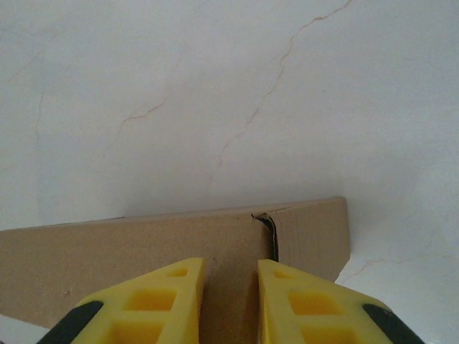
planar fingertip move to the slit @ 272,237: 1.3 centimeters to the right; 1.0 centimeters up
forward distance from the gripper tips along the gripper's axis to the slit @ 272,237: 0.6 centimeters
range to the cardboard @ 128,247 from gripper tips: 5.3 centimeters
